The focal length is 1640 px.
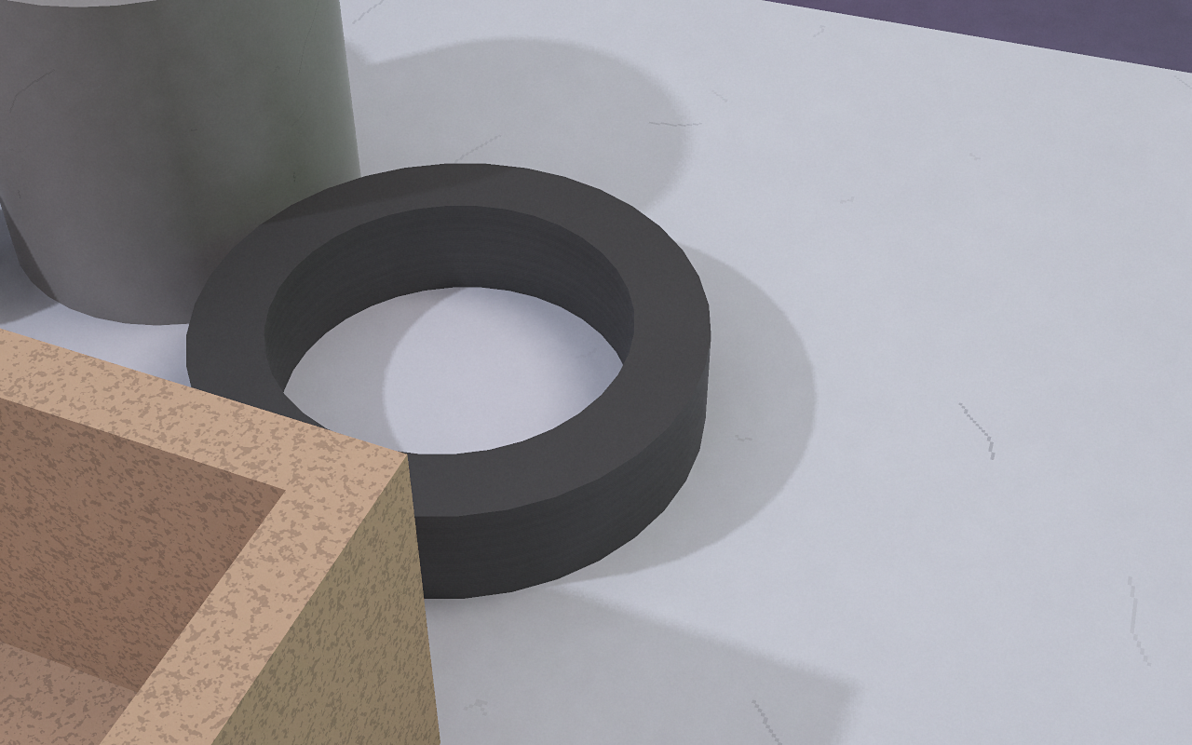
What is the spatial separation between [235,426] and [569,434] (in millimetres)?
85

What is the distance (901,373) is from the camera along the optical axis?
0.362 meters

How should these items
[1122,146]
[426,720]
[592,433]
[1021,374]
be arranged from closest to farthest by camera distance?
[426,720]
[592,433]
[1021,374]
[1122,146]

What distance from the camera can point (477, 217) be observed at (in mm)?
368

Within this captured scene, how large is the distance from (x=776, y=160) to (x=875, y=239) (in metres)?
0.038

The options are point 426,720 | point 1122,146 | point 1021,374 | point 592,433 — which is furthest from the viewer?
point 1122,146

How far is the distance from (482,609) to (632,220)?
0.317 feet

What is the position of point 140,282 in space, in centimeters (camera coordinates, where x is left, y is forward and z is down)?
(10.1, 36.4, -2.0)

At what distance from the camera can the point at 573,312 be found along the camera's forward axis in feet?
1.231

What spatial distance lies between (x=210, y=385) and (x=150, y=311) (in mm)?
54

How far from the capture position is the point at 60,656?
30.0 centimetres

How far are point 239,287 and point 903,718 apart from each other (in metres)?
0.161

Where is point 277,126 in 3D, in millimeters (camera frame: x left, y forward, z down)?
(68, 352, -53)

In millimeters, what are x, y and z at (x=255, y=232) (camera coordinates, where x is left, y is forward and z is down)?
(74, 359, -31)

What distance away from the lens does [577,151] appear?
42.1 centimetres

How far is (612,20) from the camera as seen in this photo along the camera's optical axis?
1.528 ft

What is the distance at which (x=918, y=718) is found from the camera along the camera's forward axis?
29.7cm

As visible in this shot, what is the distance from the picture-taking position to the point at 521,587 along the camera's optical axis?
0.318 metres

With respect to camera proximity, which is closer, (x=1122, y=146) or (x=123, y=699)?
(x=123, y=699)

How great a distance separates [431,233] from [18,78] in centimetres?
9.3

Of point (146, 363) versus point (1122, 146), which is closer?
point (146, 363)

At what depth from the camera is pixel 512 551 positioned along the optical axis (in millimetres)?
310

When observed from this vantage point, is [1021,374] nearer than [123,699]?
No
